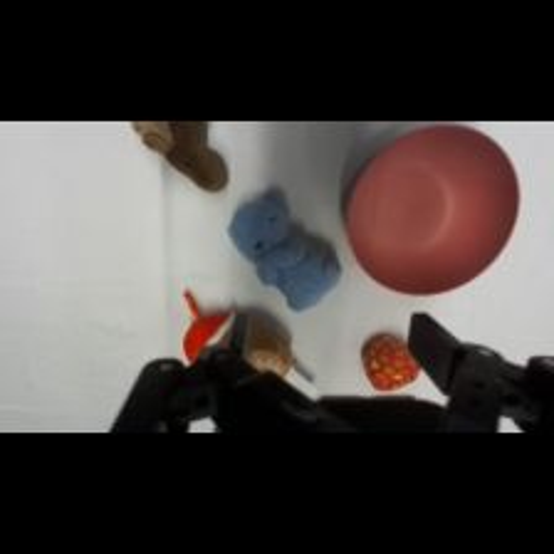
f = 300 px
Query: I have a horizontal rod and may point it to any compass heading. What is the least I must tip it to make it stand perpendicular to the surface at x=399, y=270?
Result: 28°.
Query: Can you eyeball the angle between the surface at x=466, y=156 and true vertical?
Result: 23°.
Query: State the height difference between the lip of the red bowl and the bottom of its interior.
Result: 58 millimeters.
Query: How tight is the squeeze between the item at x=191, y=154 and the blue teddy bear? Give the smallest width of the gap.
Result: 29 millimeters.
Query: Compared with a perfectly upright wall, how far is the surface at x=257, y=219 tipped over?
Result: 59°.
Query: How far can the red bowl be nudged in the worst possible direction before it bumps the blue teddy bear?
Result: 23 millimeters.
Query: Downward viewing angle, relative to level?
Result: 74°.
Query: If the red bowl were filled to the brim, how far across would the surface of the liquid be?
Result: 163 millimeters.
